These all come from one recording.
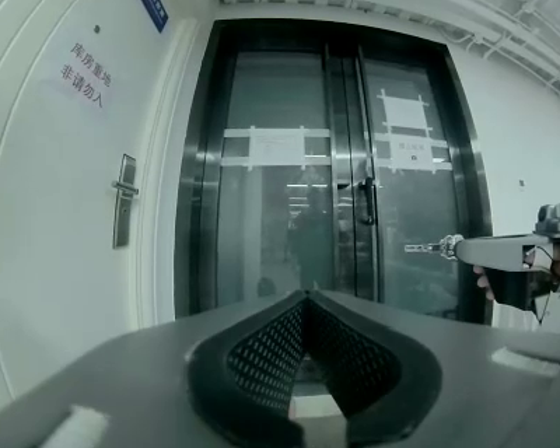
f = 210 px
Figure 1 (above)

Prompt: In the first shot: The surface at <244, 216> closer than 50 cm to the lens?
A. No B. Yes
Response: A

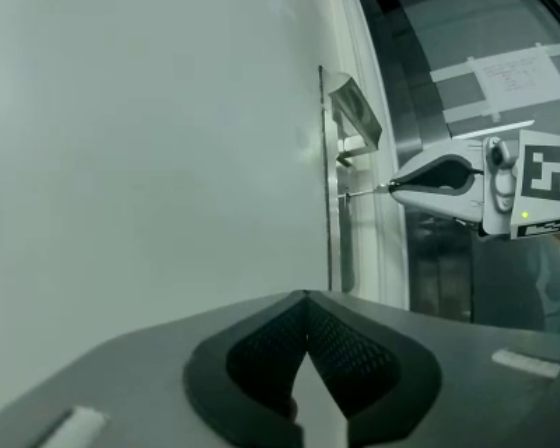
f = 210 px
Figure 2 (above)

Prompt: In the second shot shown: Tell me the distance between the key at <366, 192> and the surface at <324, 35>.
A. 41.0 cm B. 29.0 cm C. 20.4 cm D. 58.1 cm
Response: B

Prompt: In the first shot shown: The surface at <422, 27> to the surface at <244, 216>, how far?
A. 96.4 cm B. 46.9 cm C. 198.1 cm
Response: C

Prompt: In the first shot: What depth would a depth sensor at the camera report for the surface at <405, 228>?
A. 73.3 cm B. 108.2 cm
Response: B

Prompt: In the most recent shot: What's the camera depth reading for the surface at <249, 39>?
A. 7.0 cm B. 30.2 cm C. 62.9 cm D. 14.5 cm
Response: D

